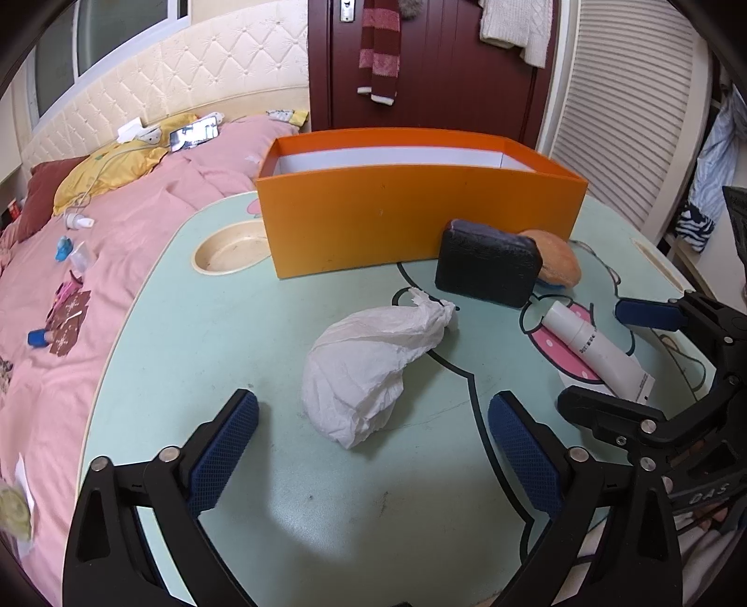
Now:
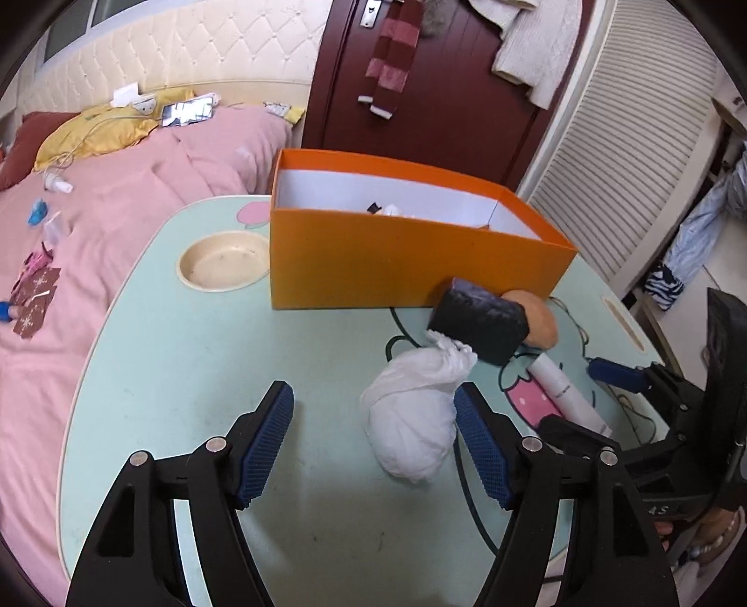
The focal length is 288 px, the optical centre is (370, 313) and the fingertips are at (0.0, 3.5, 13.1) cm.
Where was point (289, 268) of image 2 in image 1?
[285, 236]
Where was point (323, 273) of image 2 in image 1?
[318, 235]
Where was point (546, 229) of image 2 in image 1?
[549, 166]
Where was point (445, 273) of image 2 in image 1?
[446, 218]
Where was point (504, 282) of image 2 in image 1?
[515, 222]
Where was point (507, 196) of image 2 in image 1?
[511, 146]
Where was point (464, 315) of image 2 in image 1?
[466, 252]
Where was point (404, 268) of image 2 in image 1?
[399, 217]
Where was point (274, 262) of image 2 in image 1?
[269, 233]
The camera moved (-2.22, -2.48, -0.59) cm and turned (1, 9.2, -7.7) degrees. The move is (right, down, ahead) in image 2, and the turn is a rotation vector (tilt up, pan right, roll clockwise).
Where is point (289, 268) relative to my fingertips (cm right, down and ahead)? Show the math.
Match in image 1: (285, 236)
Lens distortion: too large to triangulate
Depth: about 14.9 cm
Right of the camera: about -4.4 cm
Down from the camera: about -2.4 cm
Offset = (right, down, depth) - fingertips = (-4.4, -2.4, 14.9) - (0.0, 3.5, 13.1) = (-4.4, -5.9, 1.8) cm
Between the fingers? no
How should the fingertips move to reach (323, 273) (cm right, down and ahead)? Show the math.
Match in image 1: (318, 235)
Lens distortion: too large to triangulate
Depth: about 15.7 cm
Right of the camera = (x - centre x) * depth / focal length = (323 - 370) * 15.7 / 288 = -2.6 cm
Down from the camera = (y - centre y) * depth / focal length = (273 - 313) * 15.7 / 288 = -2.2 cm
Offset = (right, down, depth) - fingertips = (-2.6, -2.2, 15.7) - (0.0, 3.5, 13.1) = (-2.6, -5.7, 2.6) cm
Between the fingers? no
